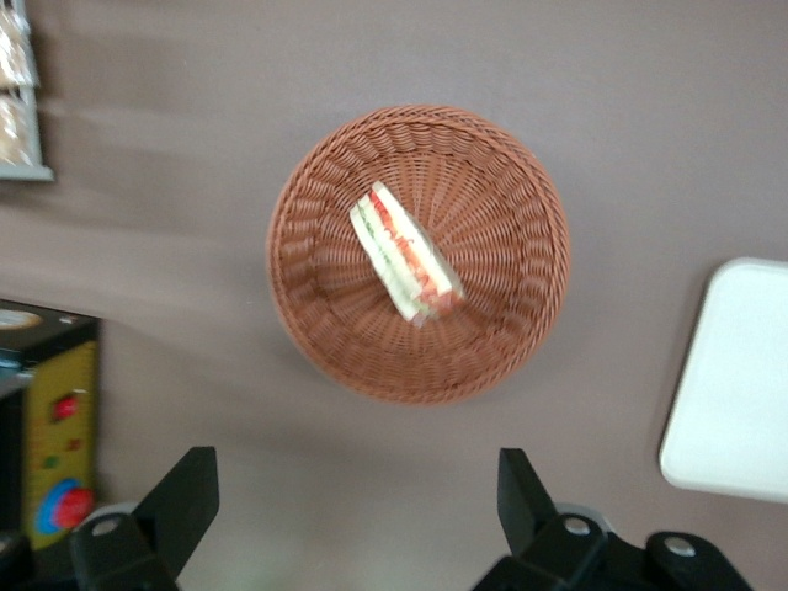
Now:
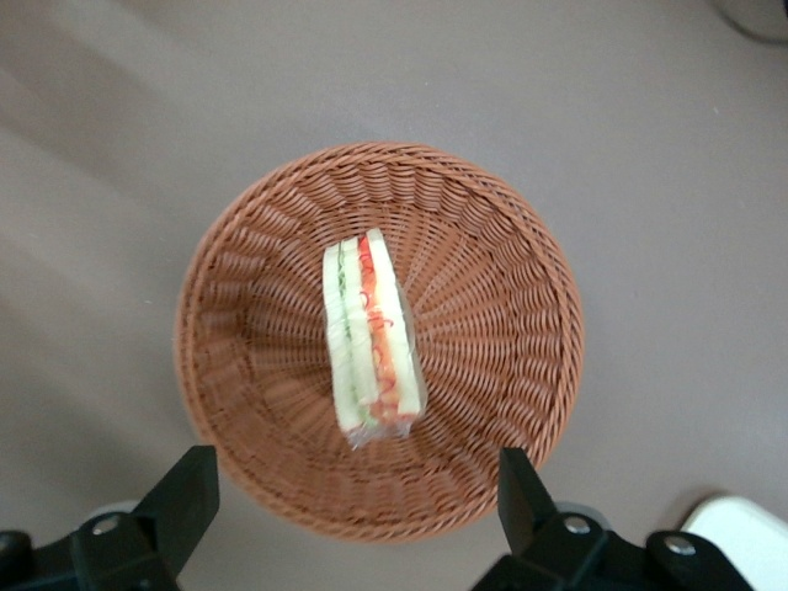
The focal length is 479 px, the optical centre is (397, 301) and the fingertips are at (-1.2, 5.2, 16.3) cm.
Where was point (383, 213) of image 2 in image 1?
[378, 168]
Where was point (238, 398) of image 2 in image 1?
[337, 339]
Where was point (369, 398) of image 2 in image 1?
[415, 293]
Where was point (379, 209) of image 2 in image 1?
[374, 166]
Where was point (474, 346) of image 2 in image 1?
[483, 233]
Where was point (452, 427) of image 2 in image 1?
[494, 298]
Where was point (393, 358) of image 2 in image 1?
[421, 262]
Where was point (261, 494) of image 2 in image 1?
[380, 393]
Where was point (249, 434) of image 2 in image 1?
[355, 359]
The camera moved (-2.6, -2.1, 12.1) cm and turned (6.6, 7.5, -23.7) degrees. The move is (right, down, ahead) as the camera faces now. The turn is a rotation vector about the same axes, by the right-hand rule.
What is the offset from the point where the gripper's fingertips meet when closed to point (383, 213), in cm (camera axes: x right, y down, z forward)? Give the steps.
Match in image 1: (378, 168)
Lens distortion: small
Corrected for the turn = (378, 168) rotated by (-6.6, -7.5, 23.7) degrees = (361, 215)
Parallax in x = 361 - 383 = -22 px
Pixels from centre = 361 - 397 = -36 px
Depth = (focal length · move right - pixels from centre · move ahead) / parallax = (479 · (-2.6) - (-36) · 12.1) / (-22) = (-1245.4 - (-435.6)) / (-22) = -809.8 / (-22) = 36.8 cm
Right of the camera = (x - centre x) · depth / focal length = (383 - 397) · 36.8 / 479 = -1.1 cm
Down from the camera = (y - centre y) · depth / focal length = (213 - 301) · 36.8 / 479 = -6.8 cm
Offset = (right, down, depth) - fingertips = (-1.1, -6.8, 36.8) - (-1.2, 5.2, 16.3) = (0.1, -12.0, 20.5) cm
Would closing now pinch that exact spot? no
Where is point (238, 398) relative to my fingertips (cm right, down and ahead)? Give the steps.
Match in image 1: (337, 339)
Lens distortion: small
Corrected for the turn = (337, 339) rotated by (-6.6, -7.5, 23.7) degrees = (250, 354)
Parallax in y = 354 - 398 = -44 px
Pixels from centre = 354 - 301 = 53 px
Depth = (focal length · move down - pixels from centre · move ahead) / parallax = (479 · (-2.1) - 53 · 12.1) / (-44) = (-1005.9 - 641.3) / (-44) = -1647.2 / (-44) = 37.4 cm
Right of the camera = (x - centre x) · depth / focal length = (238 - 397) · 37.4 / 479 = -12.4 cm
Down from the camera = (y - centre y) · depth / focal length = (398 - 301) · 37.4 / 479 = 7.6 cm
Offset = (right, down, depth) - fingertips = (-12.4, 7.6, 37.4) - (-1.2, 5.2, 16.3) = (-11.2, 2.4, 21.1) cm
Would closing now pinch that exact spot? no
